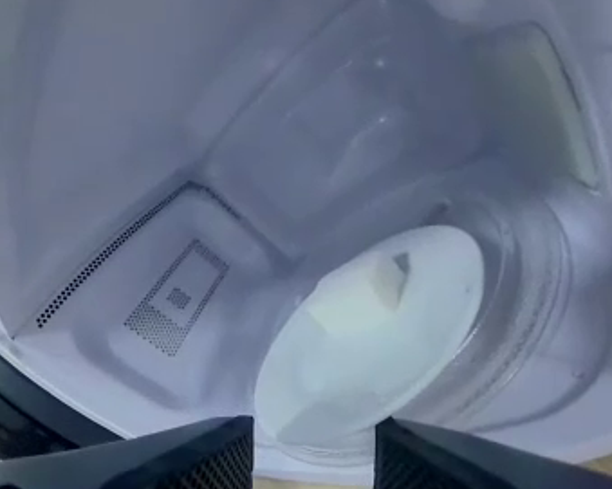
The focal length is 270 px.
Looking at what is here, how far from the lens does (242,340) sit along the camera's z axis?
10.77 inches

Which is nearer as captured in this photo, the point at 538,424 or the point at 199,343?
the point at 538,424

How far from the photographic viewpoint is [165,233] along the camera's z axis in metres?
0.27

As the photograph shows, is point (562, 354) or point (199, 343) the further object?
point (199, 343)

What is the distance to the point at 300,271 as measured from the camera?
0.34 meters

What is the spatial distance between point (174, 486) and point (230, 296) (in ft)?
0.85

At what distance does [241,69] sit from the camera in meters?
0.23

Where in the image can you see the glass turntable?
[546,291]

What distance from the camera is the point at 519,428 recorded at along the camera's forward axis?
0.07 meters

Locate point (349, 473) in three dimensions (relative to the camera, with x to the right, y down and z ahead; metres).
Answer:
(0.023, 0.120, 0.112)

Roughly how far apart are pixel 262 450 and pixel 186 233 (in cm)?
23.4

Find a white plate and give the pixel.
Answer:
(374, 336)

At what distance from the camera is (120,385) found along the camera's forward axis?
16.3cm

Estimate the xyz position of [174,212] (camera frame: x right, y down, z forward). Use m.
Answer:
(-0.146, -0.039, 0.289)

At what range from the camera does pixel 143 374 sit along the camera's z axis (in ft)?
0.62

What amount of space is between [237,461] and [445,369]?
9.7cm

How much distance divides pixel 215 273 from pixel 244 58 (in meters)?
0.22

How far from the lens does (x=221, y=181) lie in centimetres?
33.9
